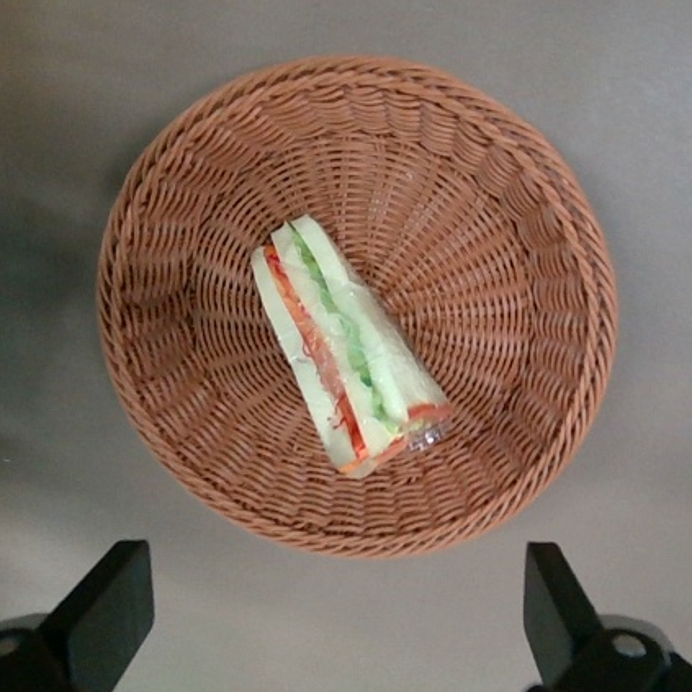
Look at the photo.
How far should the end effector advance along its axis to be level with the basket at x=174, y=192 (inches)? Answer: 8.4in
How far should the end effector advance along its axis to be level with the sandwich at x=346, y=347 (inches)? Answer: 6.4in
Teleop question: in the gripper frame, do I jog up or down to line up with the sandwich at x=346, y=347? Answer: Up
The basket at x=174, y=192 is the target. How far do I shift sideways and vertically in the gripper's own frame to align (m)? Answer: Left: 0.108m; up: 0.106m
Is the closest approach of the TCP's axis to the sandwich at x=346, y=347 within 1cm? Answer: No
